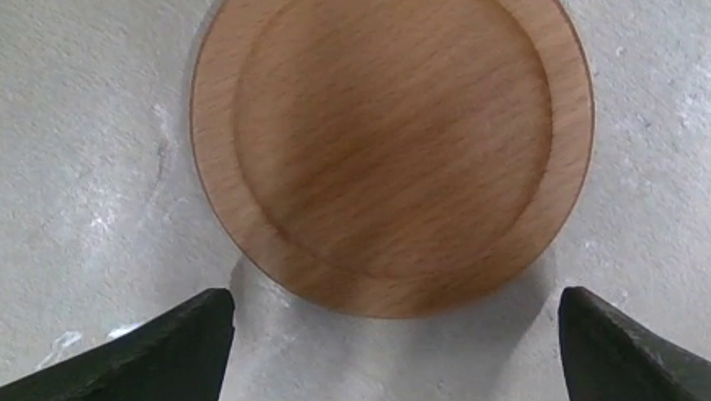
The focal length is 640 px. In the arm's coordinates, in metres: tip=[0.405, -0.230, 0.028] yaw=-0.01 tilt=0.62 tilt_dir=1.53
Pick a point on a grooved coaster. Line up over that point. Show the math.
Grooved coaster: at (394, 94)
Going straight down, the gripper lands at: (395, 292)
Gap right in the picture ~ 0.001 m
Gap up in the picture ~ 0.048 m
Picture right, in the arm's axes = (cos(yaw), sin(yaw)) = (cos(-0.01), sin(-0.01)) = (1.000, -0.010)
Picture up, in the arm's axes = (-sin(yaw), cos(yaw)) = (0.010, 1.000)
Move = gap right * picture right + gap up * picture up = 0.001 * (1.000, -0.010) + 0.048 * (0.010, 1.000) = (0.001, 0.048) m
Goal = tip + move = (0.405, -0.230) + (0.001, 0.048) = (0.406, -0.182) m
Distance to move = sqrt(0.001**2 + 0.048**2) = 0.048 m
Already lined up (within 0.02 m)? 0.048 >= 0.02, so no
